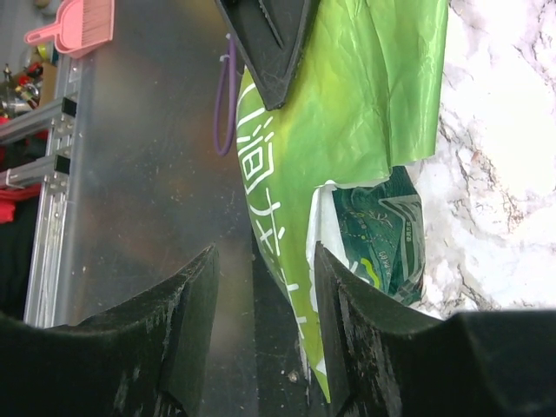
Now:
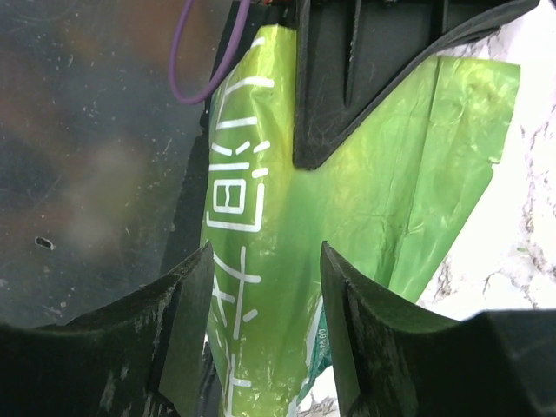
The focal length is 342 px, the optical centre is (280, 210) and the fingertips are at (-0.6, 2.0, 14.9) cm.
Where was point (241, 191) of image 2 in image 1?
[259, 154]
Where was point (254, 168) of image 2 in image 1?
[265, 136]
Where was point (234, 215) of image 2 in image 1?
[258, 172]
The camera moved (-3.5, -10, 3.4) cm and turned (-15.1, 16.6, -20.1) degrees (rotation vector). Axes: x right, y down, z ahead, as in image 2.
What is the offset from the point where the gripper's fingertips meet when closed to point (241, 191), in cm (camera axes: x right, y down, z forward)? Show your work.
Same point in image 1: (259, 154)
Lens distortion: small
With the camera's turn undone = (259, 154) rotated by (15.1, -16.6, 20.1) degrees = (192, 27)
Shift in y = 27 - 191 = -164 px
Pixels from centre = 27 - 210 = -183 px
Depth = (focal length * move down - pixels from centre * move ahead) / shift = (342 * (-10) - (-183) * 3.4) / (-164) = (-3420 - (-622.2)) / (-164) = -2797.8 / (-164) = 17.1 cm
Right of the camera = (x - centre x) * depth / focal length = (241 - 280) * 17.1 / 342 = -2.0 cm
Down from the camera = (y - centre y) * depth / focal length = (191 - 210) * 17.1 / 342 = -1.0 cm
Offset = (right, down, depth) - fingertips = (-2.0, -1.0, 17.1) - (-0.6, 2.0, 14.9) = (-1.4, -3.0, 2.2) cm
Between the fingers? no
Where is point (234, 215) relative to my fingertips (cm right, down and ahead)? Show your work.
Same point in image 1: (258, 172)
Lens distortion: small
With the camera's turn undone = (258, 172) rotated by (15.1, -16.6, 20.1) degrees = (184, 47)
Shift in y = 47 - 215 = -168 px
Pixels from centre = 47 - 210 = -163 px
Depth = (focal length * move down - pixels from centre * move ahead) / shift = (342 * (-10) - (-163) * 3.4) / (-168) = (-3420 - (-554.2)) / (-168) = -2865.8 / (-168) = 17.1 cm
Right of the camera = (x - centre x) * depth / focal length = (234 - 280) * 17.1 / 342 = -2.3 cm
Down from the camera = (y - centre y) * depth / focal length = (215 - 210) * 17.1 / 342 = 0.2 cm
Offset = (right, down, depth) - fingertips = (-2.3, 0.2, 17.1) - (-0.6, 2.0, 14.9) = (-1.7, -1.8, 2.2) cm
Between the fingers? no
